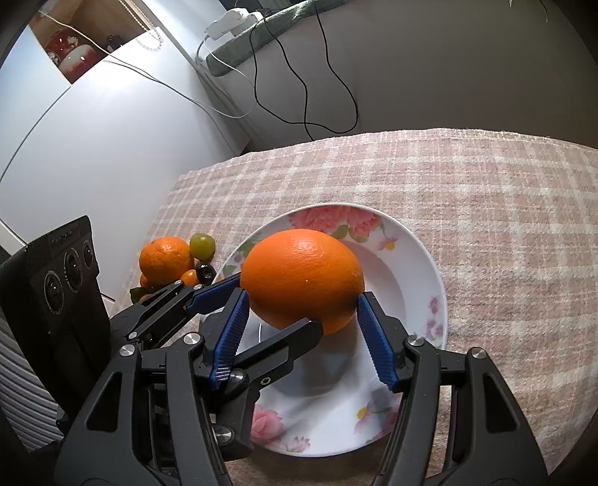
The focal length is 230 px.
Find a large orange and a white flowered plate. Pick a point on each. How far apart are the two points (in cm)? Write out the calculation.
Large orange: pixel (299, 277), depth ≈ 10.6 cm
White flowered plate: pixel (430, 269), depth ≈ 11.5 cm
Offset in the image plane ≈ 7.4 cm
Depth offset = 11.5 - 10.6 = 0.9 cm
Total distance = √(offset in the image plane² + depth offset²) = √(7.4² + 0.9²) = 7.5 cm
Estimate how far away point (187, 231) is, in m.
0.33
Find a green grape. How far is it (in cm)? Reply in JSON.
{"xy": [202, 245], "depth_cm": 25.2}
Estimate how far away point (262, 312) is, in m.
0.12
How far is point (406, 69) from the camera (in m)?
0.35
